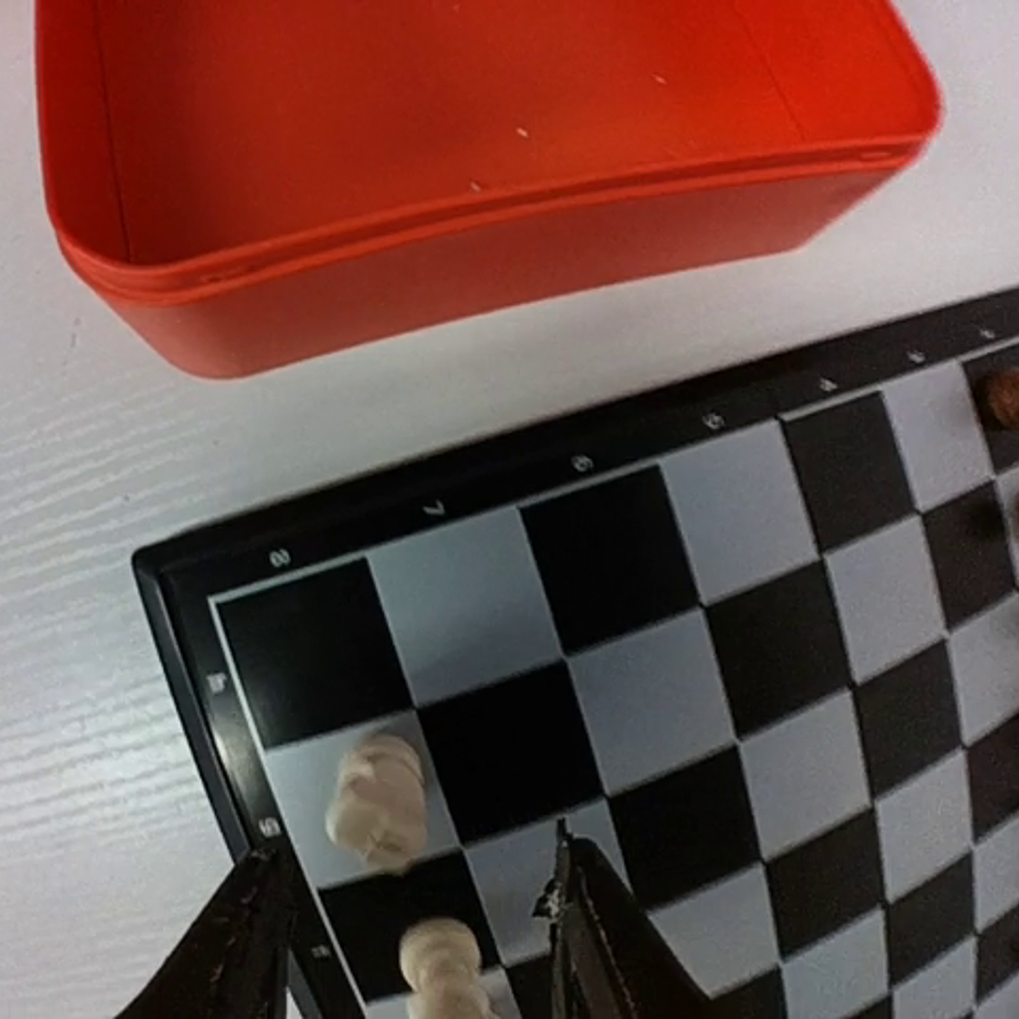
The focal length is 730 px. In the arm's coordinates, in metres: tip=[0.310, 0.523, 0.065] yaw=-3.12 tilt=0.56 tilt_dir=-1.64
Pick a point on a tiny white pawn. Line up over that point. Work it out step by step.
Tiny white pawn: at (438, 956)
Going straight down, the gripper lands at: (411, 855)
Offset right in the image ≈ 0.005 m
Offset up in the image ≈ -0.033 m
Image right, in the arm's axes = (cos(yaw), sin(yaw)) = (cos(-3.12), sin(-3.12)) = (-1.000, -0.022)
Image up, in the arm's axes = (-sin(yaw), cos(yaw)) = (0.022, -1.000)
Move = offset right × image right + offset up × image up = 0.005 × (-1.000, -0.022) + (-0.033) × (0.022, -1.000) = (-0.006, 0.033) m
Target = tip + move = (0.310, 0.523) + (-0.006, 0.033) = (0.304, 0.556) m
Length of the move = √((-0.006)² + 0.033²) = 0.034 m
Lined up before moving (within 0.02 m)? 0.034 ≥ 0.02, so no
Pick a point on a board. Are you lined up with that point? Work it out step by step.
Board: at (705, 620)
Going straight down, the gripper lands at: (411, 855)
Offset right in the image ≈ 0.065 m
Offset up in the image ≈ 0.032 m
Image right, in the arm's axes = (cos(yaw), sin(yaw)) = (cos(-3.12), sin(-3.12)) = (-1.000, -0.022)
Image up, in the arm's axes = (-sin(yaw), cos(yaw)) = (0.022, -1.000)
Move = offset right × image right + offset up × image up = 0.065 × (-1.000, -0.022) + 0.032 × (0.022, -1.000) = (-0.064, -0.033) m
Target = tip + move = (0.310, 0.523) + (-0.064, -0.033) = (0.246, 0.490) m
Length of the move = √((-0.064)² + (-0.033)²) = 0.072 m
Lined up (within 0.02 m)? 0.072 ≥ 0.02, so no
